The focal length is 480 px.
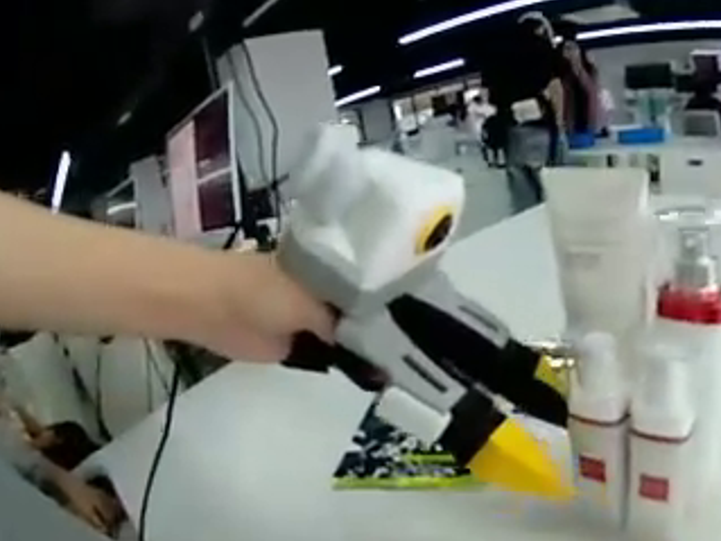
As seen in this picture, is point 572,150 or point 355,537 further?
point 572,150

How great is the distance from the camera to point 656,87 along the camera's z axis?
3.909 m

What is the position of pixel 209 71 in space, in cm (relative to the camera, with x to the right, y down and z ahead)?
(-28.6, -36.2, 77.3)

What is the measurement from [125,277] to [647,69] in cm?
519.2

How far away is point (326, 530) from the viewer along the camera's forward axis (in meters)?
0.279

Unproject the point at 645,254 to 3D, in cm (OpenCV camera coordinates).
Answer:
(13.2, -1.3, 19.5)

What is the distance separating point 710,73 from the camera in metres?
3.348

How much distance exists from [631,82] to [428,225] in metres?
5.141

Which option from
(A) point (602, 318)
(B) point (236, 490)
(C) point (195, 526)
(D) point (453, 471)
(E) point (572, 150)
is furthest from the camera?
(E) point (572, 150)

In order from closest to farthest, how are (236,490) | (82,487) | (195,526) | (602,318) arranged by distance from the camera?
(602,318), (195,526), (236,490), (82,487)

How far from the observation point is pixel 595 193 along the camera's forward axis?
0.677ft

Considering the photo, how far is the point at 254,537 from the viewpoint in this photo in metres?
0.293

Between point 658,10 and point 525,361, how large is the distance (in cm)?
561.4

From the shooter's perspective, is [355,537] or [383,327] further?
[355,537]

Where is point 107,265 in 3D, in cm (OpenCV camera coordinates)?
(-13.8, -1.0, 23.2)

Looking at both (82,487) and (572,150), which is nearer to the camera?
(82,487)

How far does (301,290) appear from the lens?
0.228 metres

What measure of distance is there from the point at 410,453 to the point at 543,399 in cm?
13.4

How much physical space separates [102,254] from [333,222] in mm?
132

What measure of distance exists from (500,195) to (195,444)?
2.635 meters

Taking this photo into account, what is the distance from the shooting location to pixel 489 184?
282.8 centimetres

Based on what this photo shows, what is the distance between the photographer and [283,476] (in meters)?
0.353

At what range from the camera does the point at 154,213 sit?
4.683 meters
